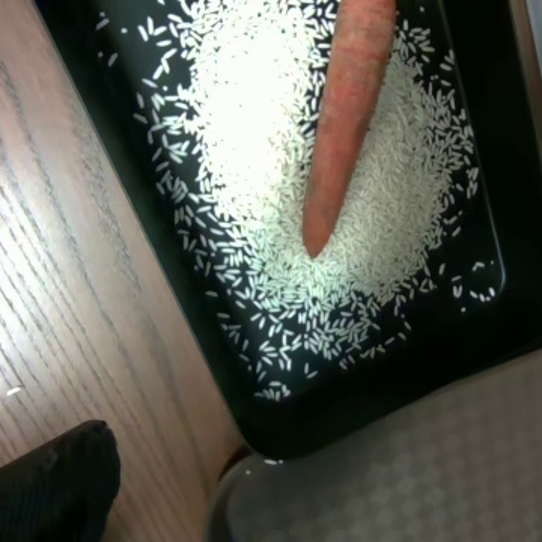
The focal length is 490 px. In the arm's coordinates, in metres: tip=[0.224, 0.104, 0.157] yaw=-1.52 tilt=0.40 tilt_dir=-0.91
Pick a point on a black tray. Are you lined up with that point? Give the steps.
Black tray: at (462, 341)
Spot straight below the gripper: (233, 265)
Offset right in the image ≈ 0.132 m
Offset up in the image ≈ -0.053 m
Image right, in the arm's axes = (cos(yaw), sin(yaw)) = (cos(-1.52), sin(-1.52)) = (0.051, -0.999)
Image up, in the arm's axes = (-sin(yaw), cos(yaw)) = (0.999, 0.051)
Move = offset right * image right + offset up * image up = 0.132 * (0.051, -0.999) + (-0.053) * (0.999, 0.051) = (-0.046, -0.135) m
New position = tip + move = (0.224, 0.104) + (-0.046, -0.135) = (0.178, -0.031) m
Distance to move = sqrt((-0.046)^2 + (-0.135)^2) = 0.143 m
Lined up (within 0.02 m)? 0.143 >= 0.02, so no
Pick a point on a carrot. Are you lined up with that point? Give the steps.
Carrot: at (362, 44)
Spot straight below the gripper: (233, 265)
Offset right in the image ≈ 0.057 m
Offset up in the image ≈ 0.102 m
Image right, in the arm's axes = (cos(yaw), sin(yaw)) = (cos(-1.52), sin(-1.52)) = (0.051, -0.999)
Image up, in the arm's axes = (-sin(yaw), cos(yaw)) = (0.999, 0.051)
Move = offset right * image right + offset up * image up = 0.057 * (0.051, -0.999) + 0.102 * (0.999, 0.051) = (0.105, -0.052) m
New position = tip + move = (0.224, 0.104) + (0.105, -0.052) = (0.329, 0.052) m
Distance to move = sqrt(0.105^2 + (-0.052)^2) = 0.117 m
Lined up (within 0.02 m)? 0.117 >= 0.02, so no
